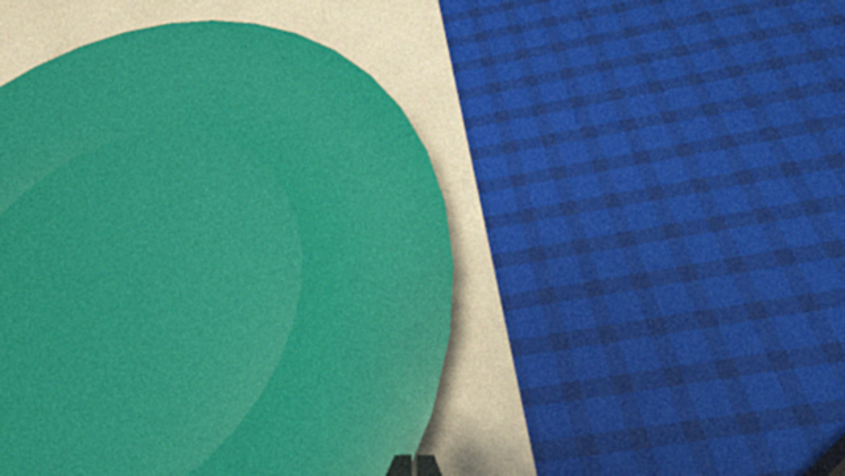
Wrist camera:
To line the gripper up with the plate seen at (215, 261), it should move 7.5 cm to the left and 3.4 cm up.
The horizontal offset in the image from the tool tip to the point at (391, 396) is 0.7 cm to the left.
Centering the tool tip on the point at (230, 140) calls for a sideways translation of 7.9 cm to the left.
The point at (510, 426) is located 4.1 cm from the end effector's fingertips.
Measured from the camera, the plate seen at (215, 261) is 16.8 cm away.
